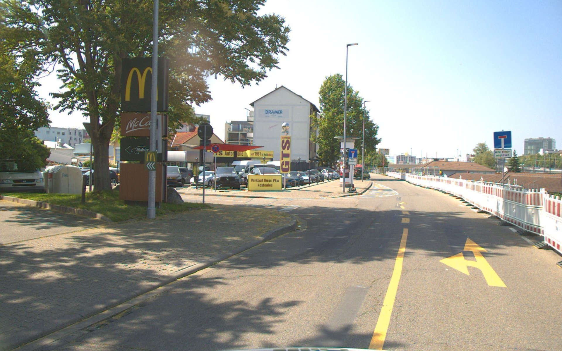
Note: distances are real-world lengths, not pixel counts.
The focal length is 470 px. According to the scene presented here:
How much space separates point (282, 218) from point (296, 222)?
73 centimetres

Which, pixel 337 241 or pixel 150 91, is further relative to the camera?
pixel 150 91

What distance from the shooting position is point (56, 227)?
1055cm

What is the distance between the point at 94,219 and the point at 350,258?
6990 mm

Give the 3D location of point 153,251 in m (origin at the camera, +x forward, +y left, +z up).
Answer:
(8.48, 2.37, -1.35)

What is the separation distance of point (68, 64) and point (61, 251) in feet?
32.6

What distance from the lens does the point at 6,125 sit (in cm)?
1944

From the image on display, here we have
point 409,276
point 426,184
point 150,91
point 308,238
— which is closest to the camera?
point 409,276

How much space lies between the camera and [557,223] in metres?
9.32

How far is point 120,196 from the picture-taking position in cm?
1452

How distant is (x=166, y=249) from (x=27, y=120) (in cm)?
1648

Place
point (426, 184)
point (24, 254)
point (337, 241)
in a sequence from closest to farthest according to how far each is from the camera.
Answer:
point (24, 254) < point (337, 241) < point (426, 184)

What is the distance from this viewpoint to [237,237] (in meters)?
10.7

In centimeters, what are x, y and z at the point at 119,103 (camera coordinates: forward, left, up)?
(1508, 530, 211)

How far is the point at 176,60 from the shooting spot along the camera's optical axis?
15117 millimetres

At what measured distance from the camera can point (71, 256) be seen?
25.2ft

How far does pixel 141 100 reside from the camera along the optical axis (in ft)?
47.0

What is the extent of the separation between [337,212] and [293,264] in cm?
978

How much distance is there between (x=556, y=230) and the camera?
30.6ft

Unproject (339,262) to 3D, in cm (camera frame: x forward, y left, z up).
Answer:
(834, -95, -152)

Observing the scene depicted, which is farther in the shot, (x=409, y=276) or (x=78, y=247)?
(x=78, y=247)

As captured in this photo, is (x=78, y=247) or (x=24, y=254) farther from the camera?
(x=78, y=247)

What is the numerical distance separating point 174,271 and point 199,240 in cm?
253
